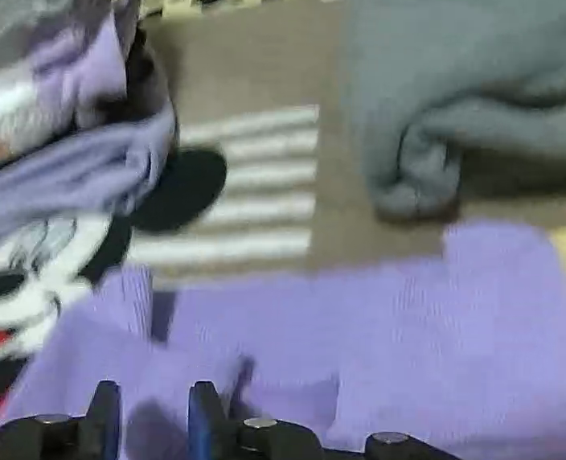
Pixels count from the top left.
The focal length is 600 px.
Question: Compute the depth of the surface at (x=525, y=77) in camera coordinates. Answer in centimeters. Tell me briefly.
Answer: About 20.6cm.

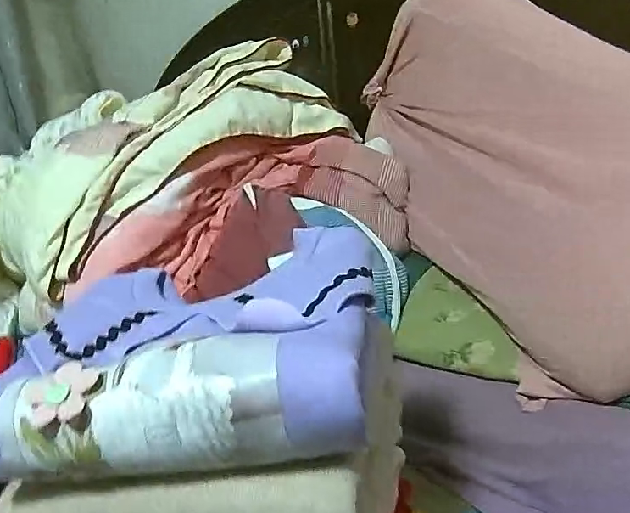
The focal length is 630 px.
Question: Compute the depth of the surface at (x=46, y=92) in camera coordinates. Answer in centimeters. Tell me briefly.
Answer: About 182.2cm.

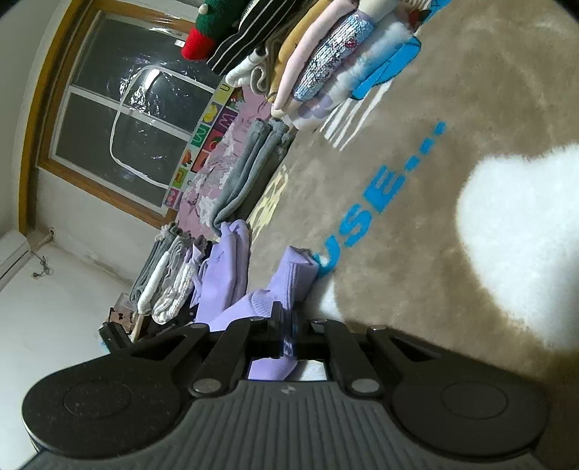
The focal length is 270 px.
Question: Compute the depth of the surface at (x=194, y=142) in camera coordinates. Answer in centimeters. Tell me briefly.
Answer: About 167.4cm.

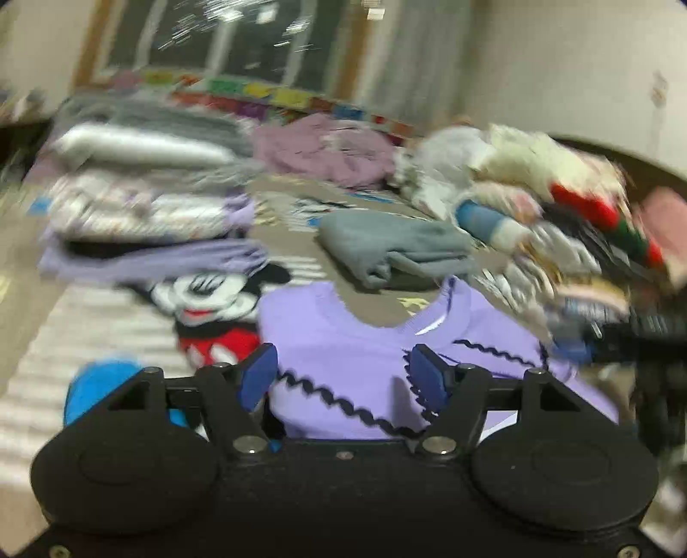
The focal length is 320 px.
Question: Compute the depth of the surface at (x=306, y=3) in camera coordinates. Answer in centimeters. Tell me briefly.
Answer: About 121.1cm.

